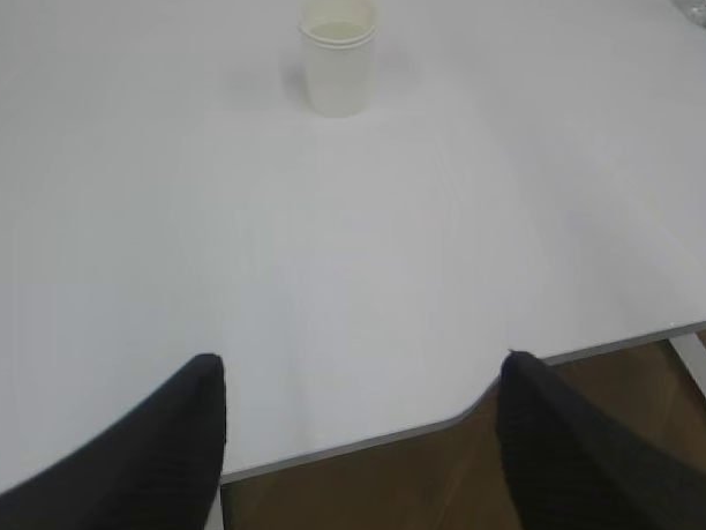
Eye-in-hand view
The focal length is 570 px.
- What depth would a depth sensor at the camera report for the point at column 397, row 32 in inches?
- 23.4 inches, roughly.
- What's the camera's distance to the point at column 6, row 482 in inches?
- Around 13.0 inches.
- Would the point at column 532, row 432 be more than 2.1 inches from the camera in this shot? Write 1 for yes and 0 for no.
- 1
- In the actual world, the point at column 241, row 442 is how far from the point at column 532, row 432 in inches?
- I get 10.8 inches.
- Give me the depth of the point at column 667, row 156. Use inches.
- I'd say 19.3 inches.
- Does the camera see the point at column 636, row 408 from a shorter distance than the point at column 241, row 442? Write 1 for yes and 0 for no.
- 0
